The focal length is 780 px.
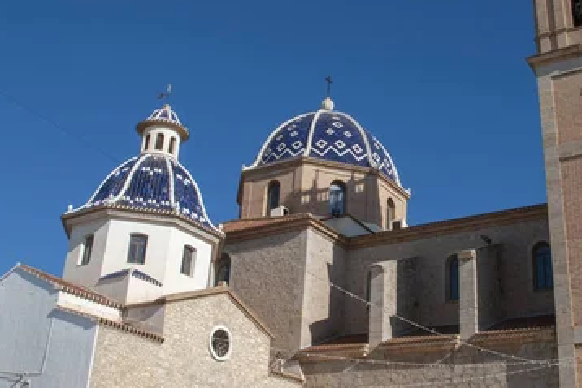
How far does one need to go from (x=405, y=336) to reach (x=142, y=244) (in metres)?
7.21

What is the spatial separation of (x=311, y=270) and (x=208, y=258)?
9.91ft

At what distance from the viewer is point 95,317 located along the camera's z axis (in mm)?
15499

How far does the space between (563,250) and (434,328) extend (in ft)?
15.6

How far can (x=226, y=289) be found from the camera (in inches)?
742

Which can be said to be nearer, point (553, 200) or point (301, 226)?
point (553, 200)

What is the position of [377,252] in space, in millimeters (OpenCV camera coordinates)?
(2649, 1784, 23763)

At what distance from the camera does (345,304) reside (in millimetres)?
23696

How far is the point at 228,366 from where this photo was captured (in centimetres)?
1840

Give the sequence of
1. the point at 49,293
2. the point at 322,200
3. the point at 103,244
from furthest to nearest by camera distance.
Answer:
the point at 322,200 → the point at 103,244 → the point at 49,293

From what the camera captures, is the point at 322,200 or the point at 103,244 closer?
the point at 103,244

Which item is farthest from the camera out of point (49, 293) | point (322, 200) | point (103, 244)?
point (322, 200)

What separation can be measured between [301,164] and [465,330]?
10330mm

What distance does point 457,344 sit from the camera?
61.6 feet

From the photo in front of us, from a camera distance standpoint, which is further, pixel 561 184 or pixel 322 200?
pixel 322 200

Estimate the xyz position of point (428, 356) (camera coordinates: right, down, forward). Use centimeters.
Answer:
(340, 403, 1924)

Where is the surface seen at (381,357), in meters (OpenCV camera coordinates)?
(2.31, 4.20, 19.95)

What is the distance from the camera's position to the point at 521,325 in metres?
19.1

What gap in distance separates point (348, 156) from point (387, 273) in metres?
7.79

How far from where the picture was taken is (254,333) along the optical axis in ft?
63.5

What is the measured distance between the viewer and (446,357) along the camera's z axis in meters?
18.9

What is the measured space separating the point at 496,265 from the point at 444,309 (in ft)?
6.46

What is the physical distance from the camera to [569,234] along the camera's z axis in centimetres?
1835
